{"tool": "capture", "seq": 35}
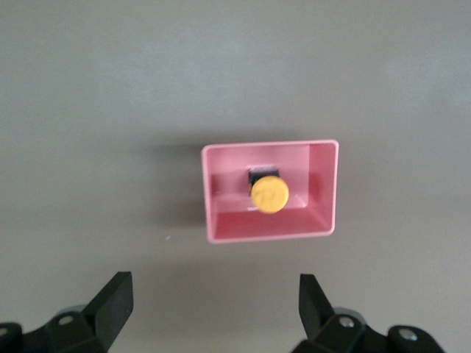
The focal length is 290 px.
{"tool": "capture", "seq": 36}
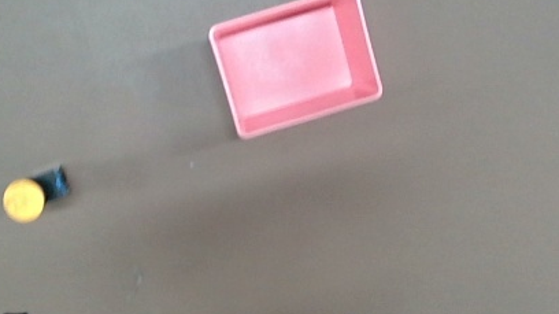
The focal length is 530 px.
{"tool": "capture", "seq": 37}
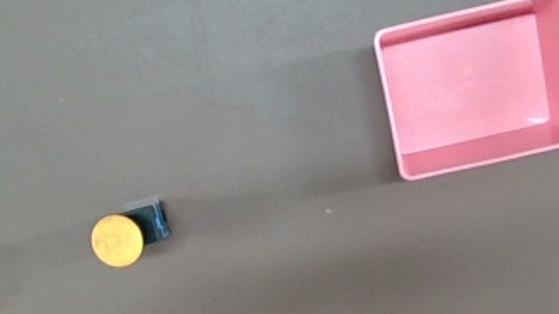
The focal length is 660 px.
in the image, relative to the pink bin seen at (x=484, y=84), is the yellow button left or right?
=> left
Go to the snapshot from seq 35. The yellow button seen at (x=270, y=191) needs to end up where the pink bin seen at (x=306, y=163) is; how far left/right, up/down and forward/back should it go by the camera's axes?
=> 56 mm right, 33 mm up, 78 mm forward
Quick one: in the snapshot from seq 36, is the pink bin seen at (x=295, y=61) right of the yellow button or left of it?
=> right
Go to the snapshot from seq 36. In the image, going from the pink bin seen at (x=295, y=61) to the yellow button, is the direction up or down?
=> down
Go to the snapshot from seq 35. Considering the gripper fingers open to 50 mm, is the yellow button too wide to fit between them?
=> no
